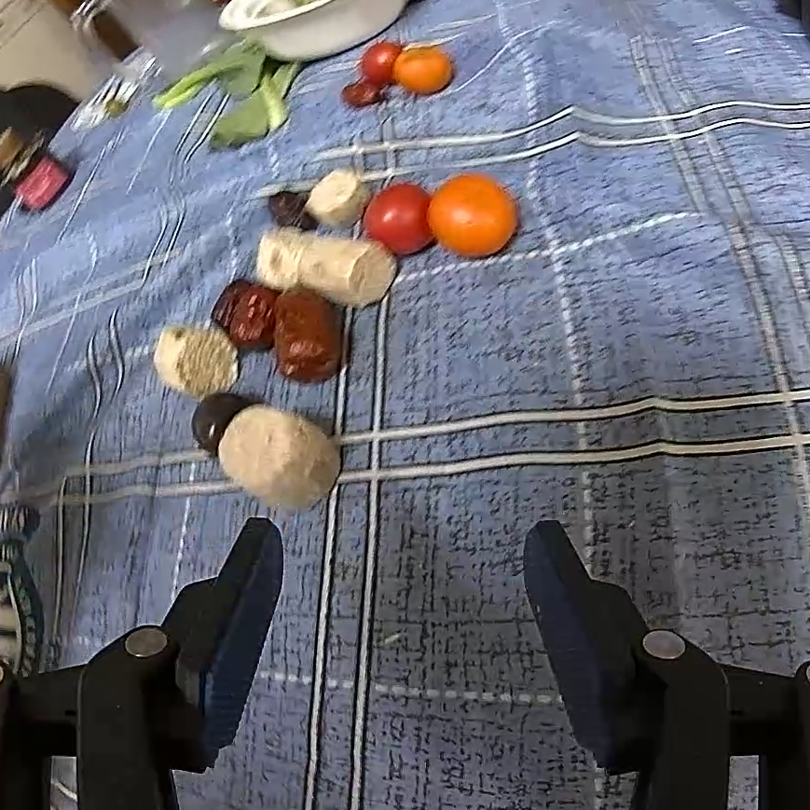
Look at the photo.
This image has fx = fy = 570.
What gripper opening do I need for the red tomato at x=395, y=220? Tell me briefly. Answer: 2.7 cm
Is the larger orange at x=473, y=216's width bigger than 1 cm? (Y/N) Answer: Y
Measure the straight-line distance from the white bowl at x=338, y=22 to the blue plaid cloth at x=809, y=338. Tell me briefly. Answer: About 33.6 cm, straight-line.
What's the spatial distance between the larger orange at x=473, y=216 and the red tomato at x=395, y=220? Tell me briefly. Answer: About 3.3 cm, straight-line.
